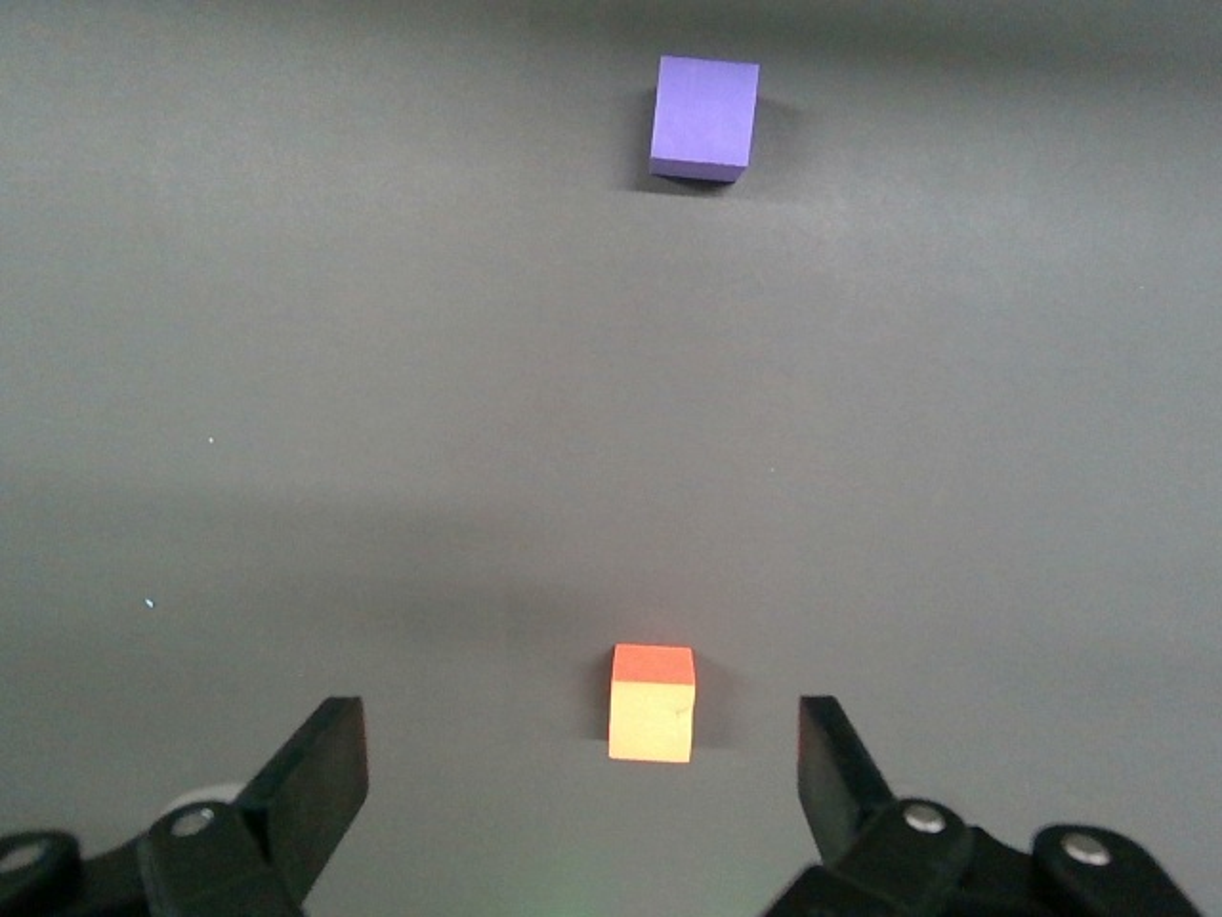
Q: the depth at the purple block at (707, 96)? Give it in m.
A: Depth: 0.445 m.
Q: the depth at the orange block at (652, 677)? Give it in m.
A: Depth: 0.537 m.
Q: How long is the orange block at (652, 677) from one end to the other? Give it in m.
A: Probably 0.082 m.
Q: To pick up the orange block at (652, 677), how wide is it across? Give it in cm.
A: Just about 5.8 cm.
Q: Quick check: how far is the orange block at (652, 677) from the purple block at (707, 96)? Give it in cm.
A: They're about 39.0 cm apart.
